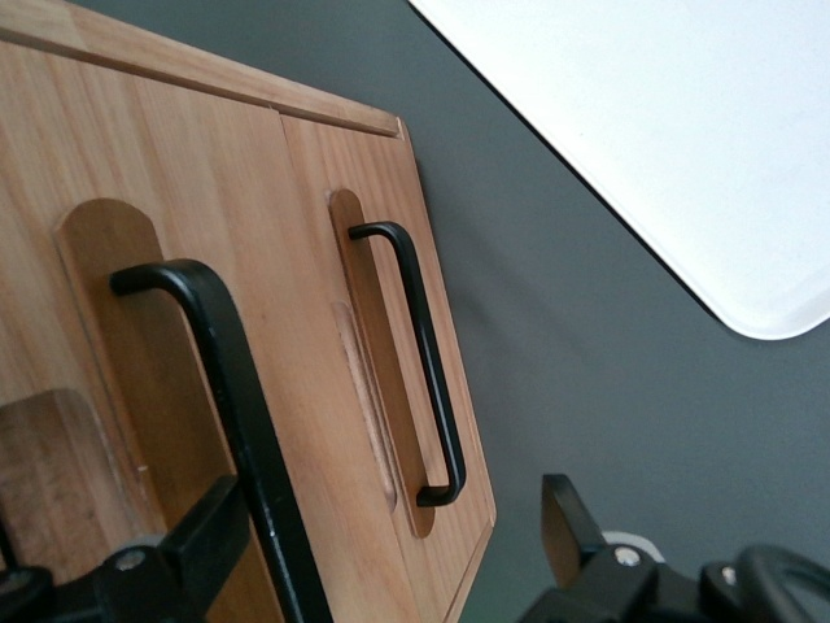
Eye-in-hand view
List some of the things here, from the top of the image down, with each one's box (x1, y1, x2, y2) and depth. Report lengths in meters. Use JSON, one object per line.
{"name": "wooden cabinet", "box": [0, 0, 494, 623], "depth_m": 0.156}
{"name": "white board", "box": [410, 0, 830, 340], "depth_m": 0.312}

